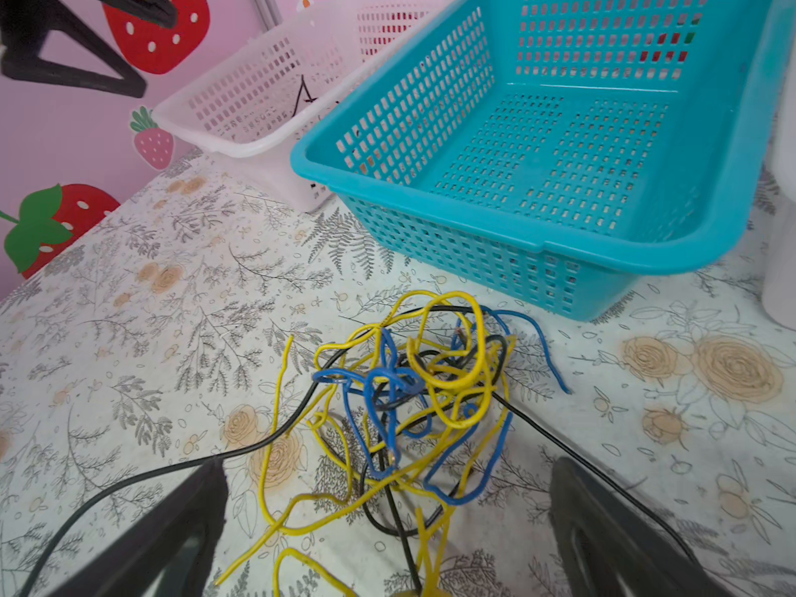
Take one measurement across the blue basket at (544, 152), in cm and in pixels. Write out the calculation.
Real size ≈ 25.8 cm
Opposite edges: (292, 156), (762, 156)
Size in the image = 762 − 292 = 470 px
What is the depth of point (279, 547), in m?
0.201
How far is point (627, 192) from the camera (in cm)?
28.2
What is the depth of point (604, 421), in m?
0.194
